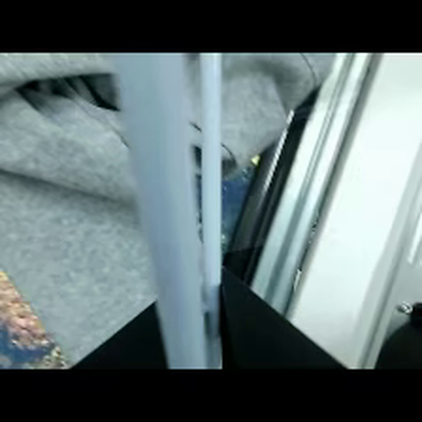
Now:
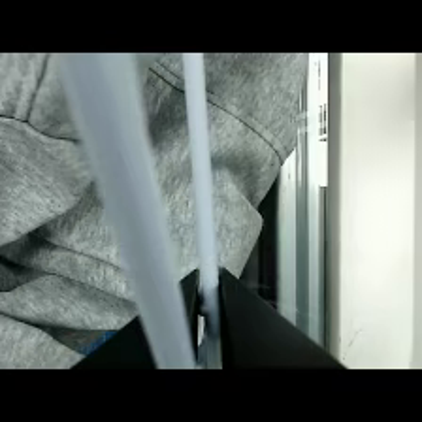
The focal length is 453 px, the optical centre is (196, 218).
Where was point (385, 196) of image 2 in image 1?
[400, 131]
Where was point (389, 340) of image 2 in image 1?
[368, 244]
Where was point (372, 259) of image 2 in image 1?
[375, 175]
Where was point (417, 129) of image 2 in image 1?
out of view
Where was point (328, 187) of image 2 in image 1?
[358, 107]
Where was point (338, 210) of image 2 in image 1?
[360, 127]
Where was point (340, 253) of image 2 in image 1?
[351, 161]
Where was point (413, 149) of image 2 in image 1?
out of view
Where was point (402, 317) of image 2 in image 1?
[384, 231]
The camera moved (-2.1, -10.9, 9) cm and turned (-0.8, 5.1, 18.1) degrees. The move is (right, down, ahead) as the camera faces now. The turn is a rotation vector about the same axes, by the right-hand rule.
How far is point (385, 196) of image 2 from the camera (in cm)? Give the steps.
In image 1: (400, 131)
Lens distortion: small
Corrected for the turn = (400, 131) rotated by (0.8, -5.1, -18.1) degrees = (318, 76)
Shift in y = 76 − 196 = -120 px
Pixels from centre = 76 − 218 = -142 px
Depth = (focal length × move down − pixels from centre × move ahead) ÷ shift = (453 × (-10.9) − (-142) × 9) ÷ (-120) = (-4937.7 − (-1278)) ÷ (-120) = -3659.7 ÷ (-120) = 30.5 cm
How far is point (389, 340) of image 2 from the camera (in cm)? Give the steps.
In image 1: (368, 244)
Lens distortion: small
Corrected for the turn = (368, 244) rotated by (0.8, -5.1, -18.1) degrees = (322, 190)
Shift in y = 190 − 340 = -150 px
Pixels from centre = 190 − 218 = -28 px
Depth = (focal length × move down − pixels from centre × move ahead) ÷ shift = (453 × (-10.9) − (-28) × 9) ÷ (-150) = (-4937.7 − (-252)) ÷ (-150) = -4685.7 ÷ (-150) = 31.2 cm
